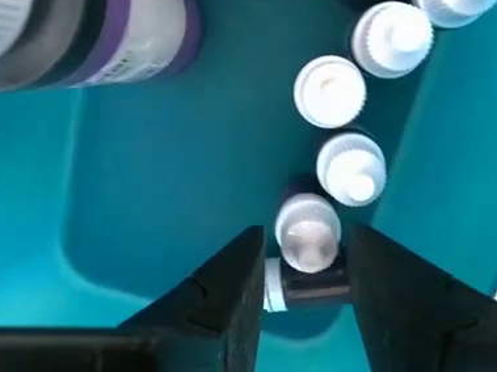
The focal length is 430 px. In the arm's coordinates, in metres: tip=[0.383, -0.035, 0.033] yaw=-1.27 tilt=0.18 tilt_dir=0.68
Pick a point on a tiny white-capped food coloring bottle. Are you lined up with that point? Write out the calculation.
Tiny white-capped food coloring bottle: pixel (306, 232)
Going straight down, the gripper lands at: (310, 244)
Offset right in the picture ≈ -0.001 m
Offset up in the picture ≈ 0.003 m
Picture right, in the arm's axes = (cos(yaw), sin(yaw)) = (cos(-1.27), sin(-1.27)) = (0.296, -0.955)
Picture up, in the arm's axes = (-sin(yaw), cos(yaw)) = (0.955, 0.296)
Move = offset right · picture right + offset up · picture up = -0.001 · (0.296, -0.955) + 0.003 · (0.955, 0.296) = (0.003, 0.002) m
Goal = tip + move = (0.383, -0.035) + (0.003, 0.002) = (0.386, -0.033) m
Distance to move = √(0.003² + 0.002²) = 0.004 m
Lined up (within 0.02 m)? 0.004 < 0.02, so yes
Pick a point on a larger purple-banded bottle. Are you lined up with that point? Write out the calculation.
Larger purple-banded bottle: pixel (45, 4)
Going straight down, the gripper lands at: (310, 244)
Offset right in the picture ≈ -0.039 m
Offset up in the picture ≈ 0.051 m
Picture right, in the arm's axes = (cos(yaw), sin(yaw)) = (cos(-1.27), sin(-1.27)) = (0.296, -0.955)
Picture up, in the arm's axes = (-sin(yaw), cos(yaw)) = (0.955, 0.296)
Move = offset right · picture right + offset up · picture up = -0.039 · (0.296, -0.955) + 0.051 · (0.955, 0.296) = (0.037, 0.052) m
Goal = tip + move = (0.383, -0.035) + (0.037, 0.052) = (0.420, 0.017) m
Distance to move = √(0.037² + 0.052²) = 0.064 m
Lined up (within 0.02 m)? 0.064 ≥ 0.02, so no
